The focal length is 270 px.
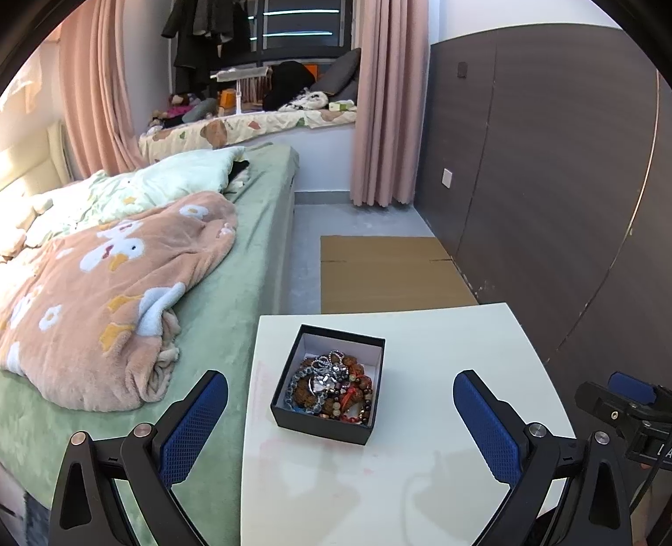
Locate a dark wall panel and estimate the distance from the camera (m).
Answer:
(556,185), 0.576 m

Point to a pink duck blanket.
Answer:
(100,304)

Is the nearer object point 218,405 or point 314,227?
point 218,405

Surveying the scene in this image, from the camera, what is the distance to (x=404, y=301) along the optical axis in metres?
1.075

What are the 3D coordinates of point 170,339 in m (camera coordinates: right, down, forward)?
(-0.257, 0.099, 0.354)

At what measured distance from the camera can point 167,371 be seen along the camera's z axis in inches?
12.19

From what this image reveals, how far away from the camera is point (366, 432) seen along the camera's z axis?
228 mm

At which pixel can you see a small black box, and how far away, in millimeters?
[363,432], 231 millimeters

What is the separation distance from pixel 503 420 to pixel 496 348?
35.9 cm

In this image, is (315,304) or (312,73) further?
(312,73)

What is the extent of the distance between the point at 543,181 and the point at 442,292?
0.649 m

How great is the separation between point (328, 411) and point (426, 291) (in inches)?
37.50

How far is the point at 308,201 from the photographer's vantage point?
1.797m

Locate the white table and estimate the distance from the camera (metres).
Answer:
(447, 361), 0.346 metres

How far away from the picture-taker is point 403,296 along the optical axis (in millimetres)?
1101

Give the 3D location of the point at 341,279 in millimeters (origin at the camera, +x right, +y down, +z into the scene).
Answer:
(25, 28, 1186)

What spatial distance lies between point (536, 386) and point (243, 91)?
255.2 centimetres

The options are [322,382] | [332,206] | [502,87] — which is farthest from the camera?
[332,206]

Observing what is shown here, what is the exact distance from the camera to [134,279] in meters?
0.368

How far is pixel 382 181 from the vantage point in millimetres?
1595

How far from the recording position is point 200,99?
6.146 feet

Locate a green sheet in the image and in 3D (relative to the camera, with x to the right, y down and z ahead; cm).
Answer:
[231,304], at (-17.7, 5.1, 43.4)
